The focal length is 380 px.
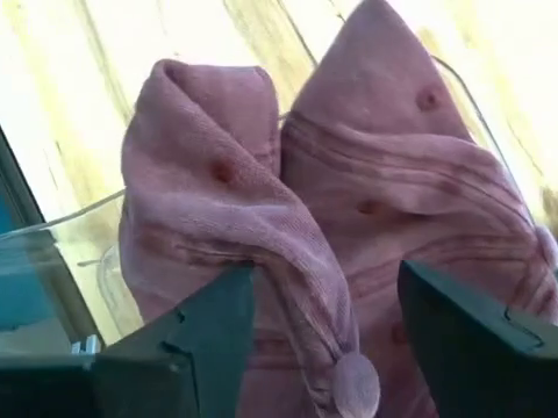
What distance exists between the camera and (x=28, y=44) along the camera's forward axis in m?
0.281

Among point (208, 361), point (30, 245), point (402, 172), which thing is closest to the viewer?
point (208, 361)

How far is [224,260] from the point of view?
9.9cm

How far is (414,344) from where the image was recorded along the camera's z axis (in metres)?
0.093

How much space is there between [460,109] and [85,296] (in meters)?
0.310

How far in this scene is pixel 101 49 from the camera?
11.06 inches

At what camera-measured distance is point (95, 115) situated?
28.0cm

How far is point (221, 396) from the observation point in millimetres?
75

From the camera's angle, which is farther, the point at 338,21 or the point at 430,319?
the point at 338,21

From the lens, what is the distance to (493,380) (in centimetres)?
6.3

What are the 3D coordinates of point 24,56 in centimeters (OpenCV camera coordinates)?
(-18.5, -11.1, 28.1)

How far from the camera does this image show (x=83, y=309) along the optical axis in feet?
0.906

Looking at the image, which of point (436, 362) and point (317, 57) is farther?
point (317, 57)

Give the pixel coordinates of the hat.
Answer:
(326, 233)

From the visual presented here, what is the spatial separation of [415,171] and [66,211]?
0.255 m

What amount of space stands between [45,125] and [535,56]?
0.371 metres

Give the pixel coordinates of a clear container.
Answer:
(13, 261)

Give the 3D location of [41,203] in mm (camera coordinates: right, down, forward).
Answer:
(-171, -4, 279)

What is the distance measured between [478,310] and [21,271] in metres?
0.307
